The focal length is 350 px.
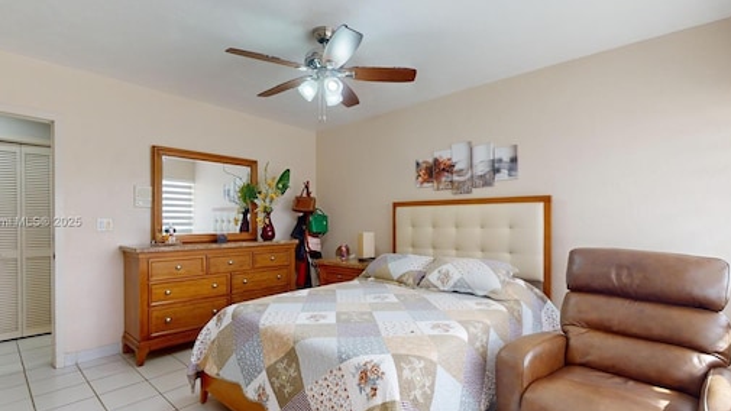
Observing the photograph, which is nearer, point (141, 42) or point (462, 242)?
point (141, 42)

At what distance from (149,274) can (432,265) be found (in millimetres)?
2375

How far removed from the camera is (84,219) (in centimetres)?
301

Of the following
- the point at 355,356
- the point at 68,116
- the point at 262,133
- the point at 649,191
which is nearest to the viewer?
the point at 355,356

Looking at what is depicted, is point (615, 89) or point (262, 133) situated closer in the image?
point (615, 89)

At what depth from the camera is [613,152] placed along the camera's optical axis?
266 centimetres

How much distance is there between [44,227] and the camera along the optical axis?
12.2ft

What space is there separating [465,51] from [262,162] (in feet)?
8.61

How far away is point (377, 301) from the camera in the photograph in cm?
236

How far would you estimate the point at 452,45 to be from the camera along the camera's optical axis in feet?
8.51

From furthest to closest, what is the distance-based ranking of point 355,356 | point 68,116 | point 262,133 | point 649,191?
point 262,133, point 68,116, point 649,191, point 355,356

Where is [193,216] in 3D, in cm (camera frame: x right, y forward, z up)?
(-180, 366, -12)

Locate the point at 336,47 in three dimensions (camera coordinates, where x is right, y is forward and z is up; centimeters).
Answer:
(-17, 206, 89)

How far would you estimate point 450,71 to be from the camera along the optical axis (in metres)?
3.04

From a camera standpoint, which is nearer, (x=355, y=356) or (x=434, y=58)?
(x=355, y=356)

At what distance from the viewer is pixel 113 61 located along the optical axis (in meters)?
2.84

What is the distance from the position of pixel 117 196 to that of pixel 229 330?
2043mm

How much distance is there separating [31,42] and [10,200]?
73.6 inches

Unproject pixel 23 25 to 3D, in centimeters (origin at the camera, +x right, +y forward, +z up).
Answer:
(-222, 232, 116)

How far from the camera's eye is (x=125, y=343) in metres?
3.13

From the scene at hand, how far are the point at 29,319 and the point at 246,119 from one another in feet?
10.2

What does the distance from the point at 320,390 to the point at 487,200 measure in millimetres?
2302

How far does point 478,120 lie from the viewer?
3349 mm
